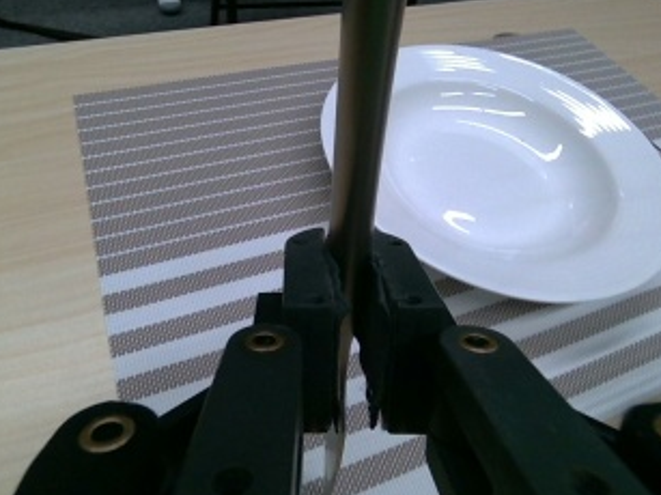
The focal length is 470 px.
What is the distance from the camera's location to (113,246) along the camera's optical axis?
0.239 metres

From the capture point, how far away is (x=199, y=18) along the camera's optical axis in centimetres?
150.3

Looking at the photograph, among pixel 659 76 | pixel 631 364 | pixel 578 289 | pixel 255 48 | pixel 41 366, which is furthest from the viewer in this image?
pixel 659 76

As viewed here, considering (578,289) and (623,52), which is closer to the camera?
(578,289)

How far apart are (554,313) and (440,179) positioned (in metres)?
0.101

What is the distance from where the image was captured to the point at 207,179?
27.6 cm

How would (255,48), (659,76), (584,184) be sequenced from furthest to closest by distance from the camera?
(659,76) → (255,48) → (584,184)

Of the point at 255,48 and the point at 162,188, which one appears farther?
the point at 255,48

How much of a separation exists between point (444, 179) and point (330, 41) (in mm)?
172

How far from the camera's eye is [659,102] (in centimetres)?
40.3

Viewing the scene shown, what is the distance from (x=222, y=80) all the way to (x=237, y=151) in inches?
2.99

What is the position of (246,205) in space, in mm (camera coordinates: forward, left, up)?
(268, 49, 24)

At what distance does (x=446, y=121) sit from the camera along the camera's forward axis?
327mm

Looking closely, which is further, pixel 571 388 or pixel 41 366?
pixel 571 388

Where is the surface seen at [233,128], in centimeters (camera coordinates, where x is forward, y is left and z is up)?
(30.6, 6.5, 7.9)

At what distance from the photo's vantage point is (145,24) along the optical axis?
1438 mm

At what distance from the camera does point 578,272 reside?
0.788 ft

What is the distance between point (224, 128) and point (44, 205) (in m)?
0.119

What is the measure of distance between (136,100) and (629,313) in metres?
0.330

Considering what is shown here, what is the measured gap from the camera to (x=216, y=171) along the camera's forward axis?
281 millimetres

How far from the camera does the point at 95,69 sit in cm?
32.1

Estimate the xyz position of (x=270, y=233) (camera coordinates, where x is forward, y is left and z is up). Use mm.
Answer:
(259, 34, 8)

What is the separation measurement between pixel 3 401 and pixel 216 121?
0.201 meters
